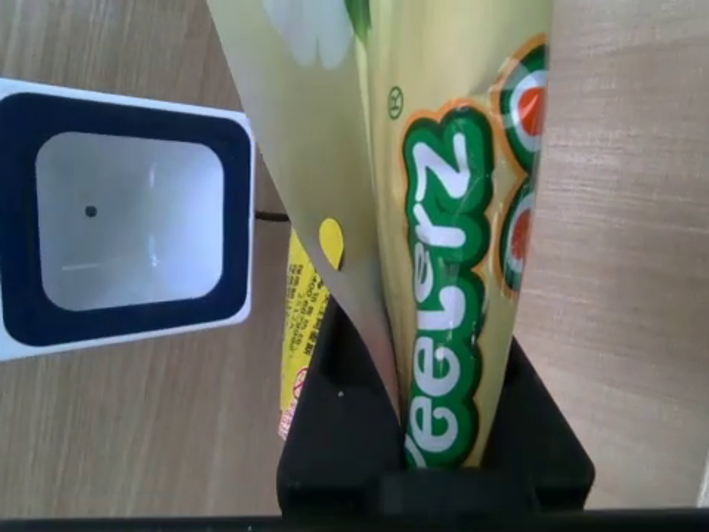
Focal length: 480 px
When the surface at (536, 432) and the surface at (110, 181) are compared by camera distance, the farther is the surface at (110, 181).
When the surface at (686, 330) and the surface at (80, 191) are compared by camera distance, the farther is the surface at (686, 330).
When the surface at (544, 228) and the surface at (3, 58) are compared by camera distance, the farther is the surface at (544, 228).
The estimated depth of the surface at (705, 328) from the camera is 31.1 cm.
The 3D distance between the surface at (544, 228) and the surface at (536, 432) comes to 35.1 cm.
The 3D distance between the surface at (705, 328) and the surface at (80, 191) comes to 36.1 cm.
